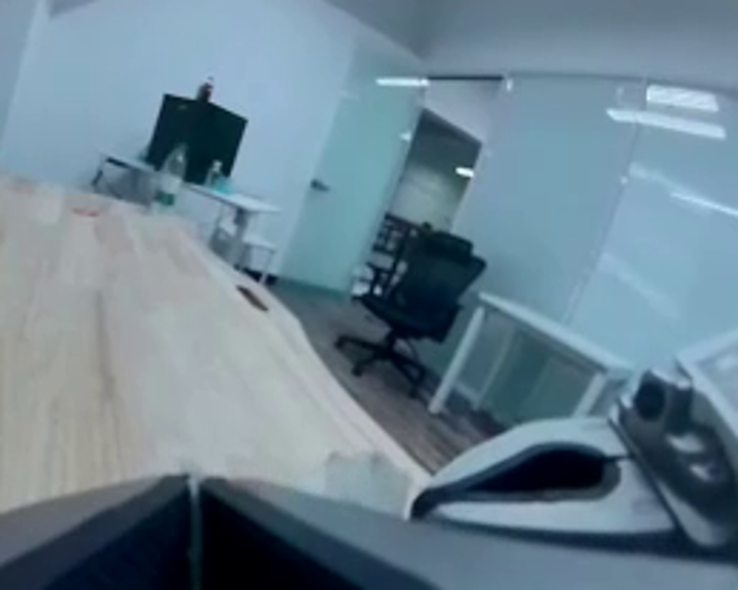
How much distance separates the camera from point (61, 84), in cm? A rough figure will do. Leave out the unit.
226
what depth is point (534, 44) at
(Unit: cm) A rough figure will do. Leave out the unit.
334
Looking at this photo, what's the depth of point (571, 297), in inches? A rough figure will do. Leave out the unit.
119
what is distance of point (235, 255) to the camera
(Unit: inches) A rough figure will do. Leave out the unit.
103
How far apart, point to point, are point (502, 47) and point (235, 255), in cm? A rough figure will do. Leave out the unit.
290
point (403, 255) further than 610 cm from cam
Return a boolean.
False
